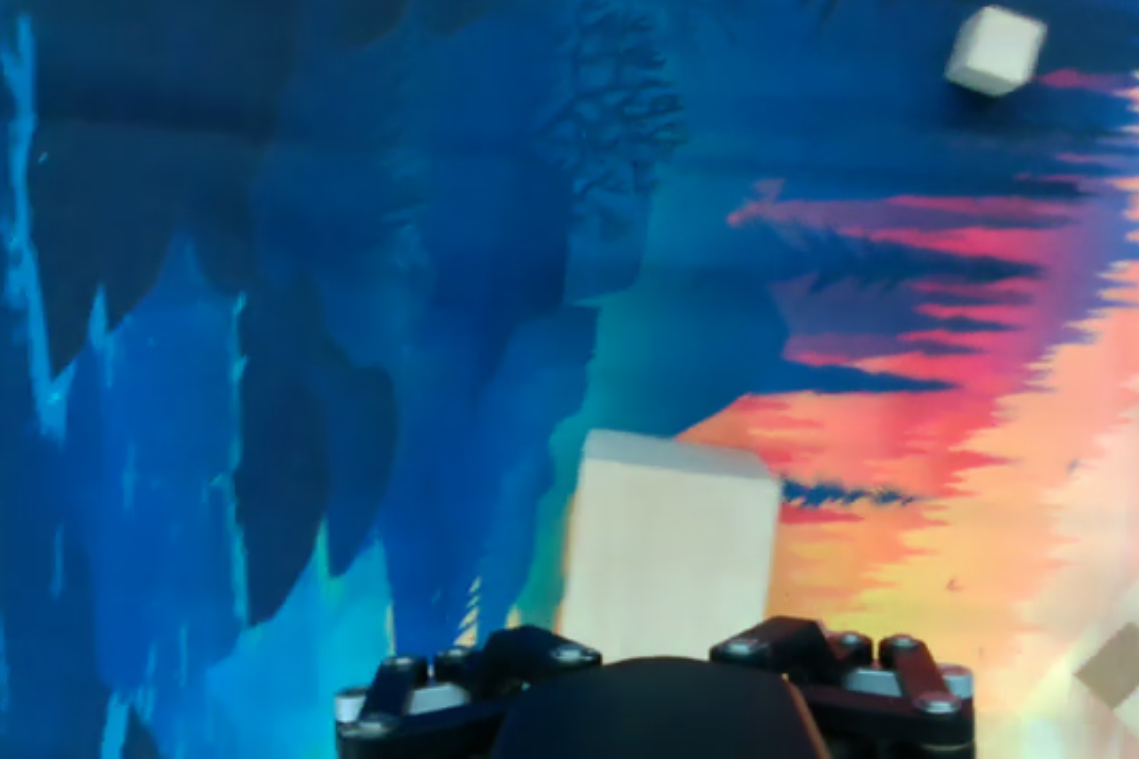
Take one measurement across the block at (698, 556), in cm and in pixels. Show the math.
Actual size ≈ 6.4 cm
Opposite edges: (567, 541), (772, 565)
Size in pixels = √((772 - 567)² + (565 - 541)²) = 206 px
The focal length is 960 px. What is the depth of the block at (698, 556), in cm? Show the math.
Distance from the camera = focal length × actual size / size in pixels = 960 × 6.4 / 206 = 29.8 cm
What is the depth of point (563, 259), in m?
0.34
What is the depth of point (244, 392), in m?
0.34
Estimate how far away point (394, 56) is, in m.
0.33
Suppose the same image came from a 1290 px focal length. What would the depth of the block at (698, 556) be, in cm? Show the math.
Distance from the camera = focal length × actual size / size in pixels = 1290 × 6.4 / 206 = 40.1 cm
